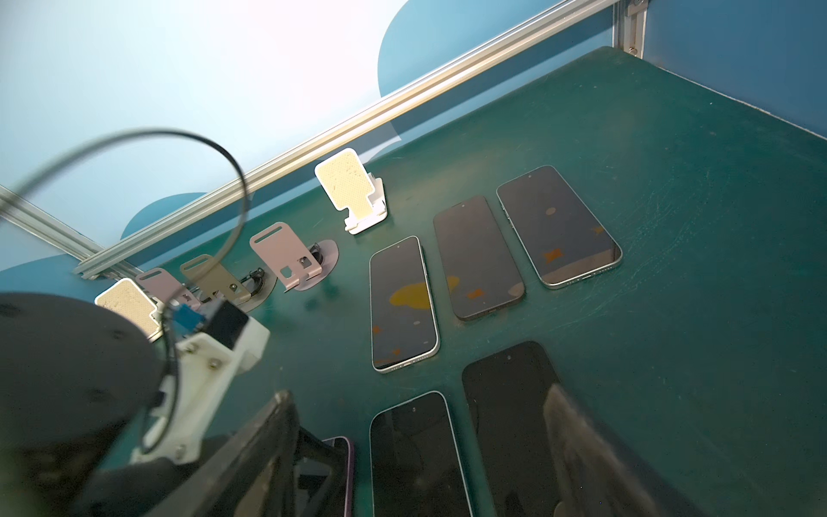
How far must I push the gripper forward so the fingertips line up with the flat-lying phone seen at [403, 320]?
Answer: Around 6.9 inches to go.
How much lateral travel brings the tool tip in line with the flat-lying phone seen at [403, 320]?
Answer: About 0.4 inches left.
